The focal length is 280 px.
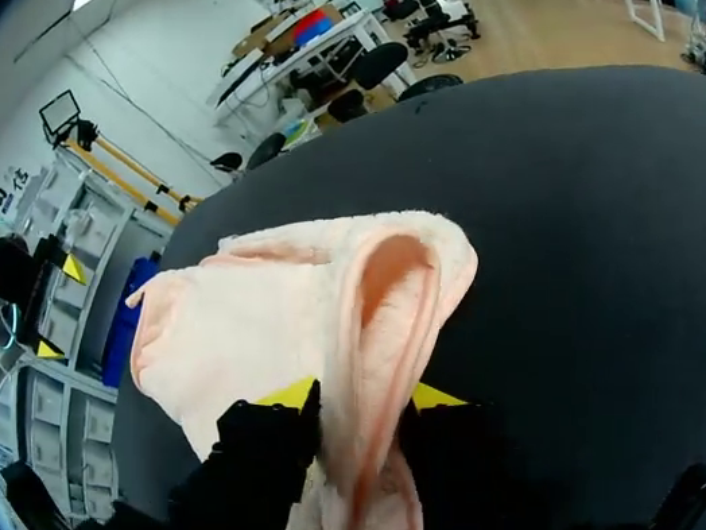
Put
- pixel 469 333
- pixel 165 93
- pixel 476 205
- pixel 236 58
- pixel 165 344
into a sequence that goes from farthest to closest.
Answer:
pixel 236 58 > pixel 165 93 > pixel 165 344 > pixel 476 205 > pixel 469 333

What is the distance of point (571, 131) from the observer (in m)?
0.130

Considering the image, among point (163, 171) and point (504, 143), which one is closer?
point (504, 143)

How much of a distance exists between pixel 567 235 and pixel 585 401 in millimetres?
79

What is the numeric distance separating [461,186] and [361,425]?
5.79 inches

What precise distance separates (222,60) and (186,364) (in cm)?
275.6

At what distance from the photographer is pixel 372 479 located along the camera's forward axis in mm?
77

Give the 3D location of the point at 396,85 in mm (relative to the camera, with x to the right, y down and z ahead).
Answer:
(223, -964, 1291)

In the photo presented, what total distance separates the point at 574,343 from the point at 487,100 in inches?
7.88

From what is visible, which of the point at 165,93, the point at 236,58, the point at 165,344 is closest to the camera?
the point at 165,344

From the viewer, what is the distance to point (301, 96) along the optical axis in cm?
227.1

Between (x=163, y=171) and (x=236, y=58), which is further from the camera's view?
(x=236, y=58)

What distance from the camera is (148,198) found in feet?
5.000

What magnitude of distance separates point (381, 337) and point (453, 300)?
0.048 metres

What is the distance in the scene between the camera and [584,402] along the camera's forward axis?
0.075m

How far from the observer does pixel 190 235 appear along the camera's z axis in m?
0.498

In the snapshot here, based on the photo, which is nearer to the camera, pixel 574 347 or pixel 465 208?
pixel 574 347

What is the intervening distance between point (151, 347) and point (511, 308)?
0.951 ft

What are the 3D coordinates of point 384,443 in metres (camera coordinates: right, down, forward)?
(0.010, 0.058, 0.080)

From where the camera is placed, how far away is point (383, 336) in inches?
3.95

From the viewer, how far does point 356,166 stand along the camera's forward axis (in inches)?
9.80

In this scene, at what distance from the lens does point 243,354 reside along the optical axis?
0.567 feet

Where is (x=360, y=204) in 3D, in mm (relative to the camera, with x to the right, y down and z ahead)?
(6, -47, 217)
